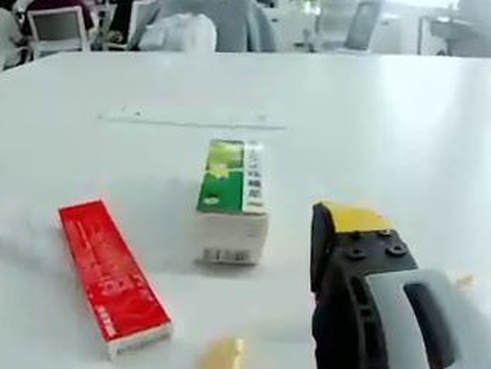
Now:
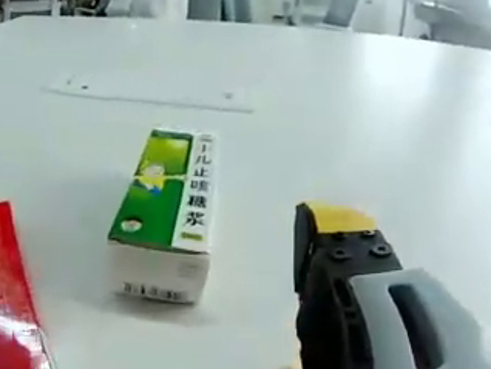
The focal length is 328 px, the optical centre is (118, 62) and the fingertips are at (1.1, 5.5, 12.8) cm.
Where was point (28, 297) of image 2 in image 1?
[135, 264]
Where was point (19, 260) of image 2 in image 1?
[120, 239]
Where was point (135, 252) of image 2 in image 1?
[216, 218]
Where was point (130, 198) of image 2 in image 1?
[206, 184]
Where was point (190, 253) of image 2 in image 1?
[256, 215]
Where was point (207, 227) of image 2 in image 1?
[264, 199]
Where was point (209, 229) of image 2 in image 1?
[266, 199]
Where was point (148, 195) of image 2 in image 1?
[219, 181]
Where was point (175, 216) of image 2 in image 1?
[241, 192]
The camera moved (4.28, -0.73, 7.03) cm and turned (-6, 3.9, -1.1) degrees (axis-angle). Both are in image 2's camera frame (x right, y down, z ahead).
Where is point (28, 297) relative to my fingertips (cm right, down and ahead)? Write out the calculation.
Match in image 1: (135, 264)
Lens distortion: too large to triangulate
Depth by eye ≈ 13.3 cm
Right of the camera ≈ -4.6 cm
Down from the camera ≈ 12.1 cm
From the fingertips = (right, down, depth) − fingertips = (-4.6, 12.1, 13.3) − (1.1, 5.5, 12.8) = (-5.7, 6.6, 0.5) cm
Is that point where the fingertips would close? no
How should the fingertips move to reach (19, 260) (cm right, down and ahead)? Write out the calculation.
Match in image 1: (120, 239)
Lens distortion: too large to triangulate
Depth by eye ≈ 15.8 cm
Right of the camera ≈ -5.7 cm
Down from the camera ≈ 11.4 cm
From the fingertips = (right, down, depth) − fingertips = (-5.7, 11.4, 15.8) − (1.1, 5.5, 12.8) = (-6.8, 5.9, 3.0) cm
Is that point where the fingertips would close? no
